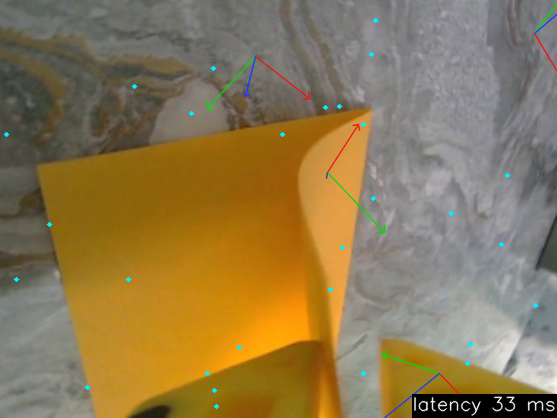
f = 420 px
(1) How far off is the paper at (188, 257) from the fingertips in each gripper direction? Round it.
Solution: Left by 0.04 m / up by 0.01 m / forward by 0.02 m
